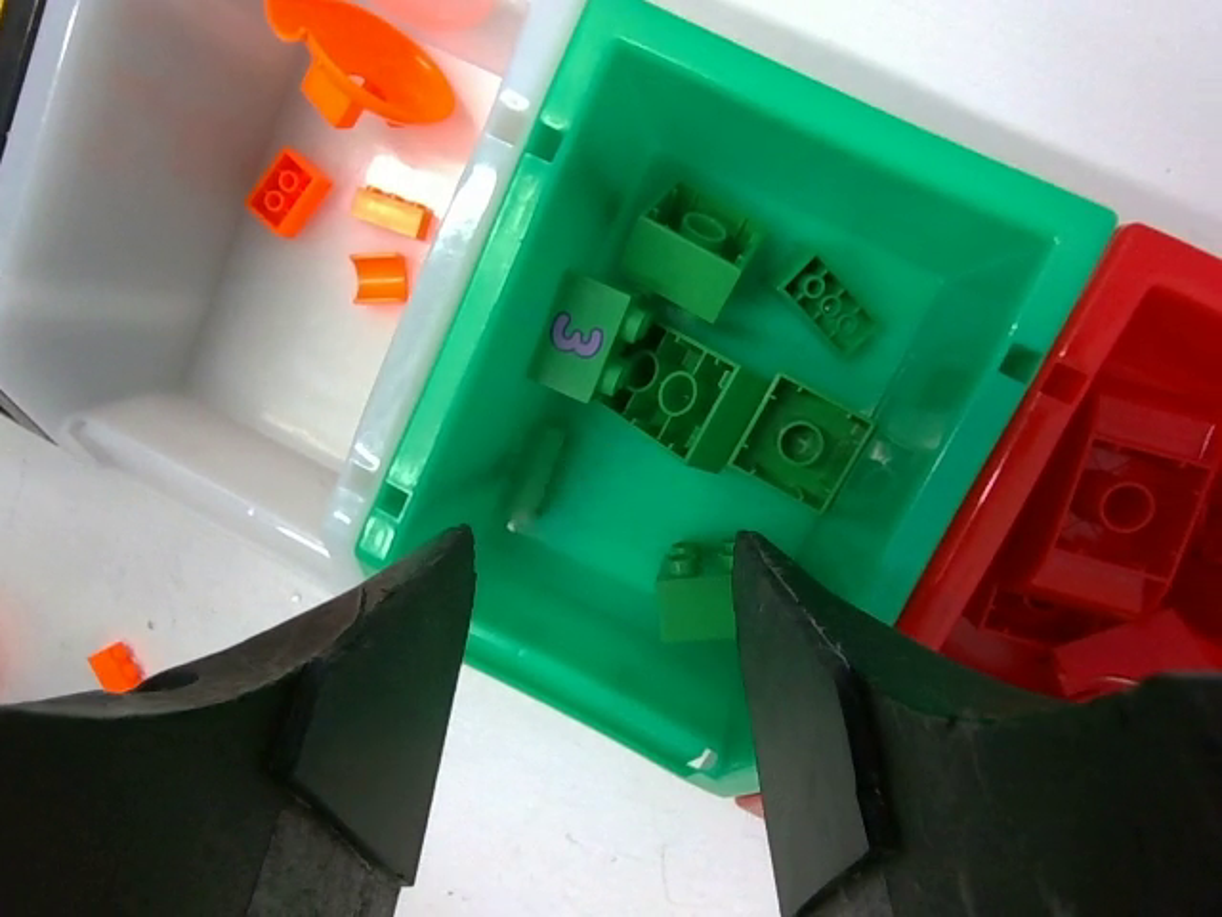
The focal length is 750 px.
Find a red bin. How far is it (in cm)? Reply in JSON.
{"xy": [1146, 287], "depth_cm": 15.0}
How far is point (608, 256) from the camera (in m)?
0.215
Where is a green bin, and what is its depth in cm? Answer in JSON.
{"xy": [955, 211], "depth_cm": 16.2}
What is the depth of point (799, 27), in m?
0.226
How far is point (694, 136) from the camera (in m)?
0.193
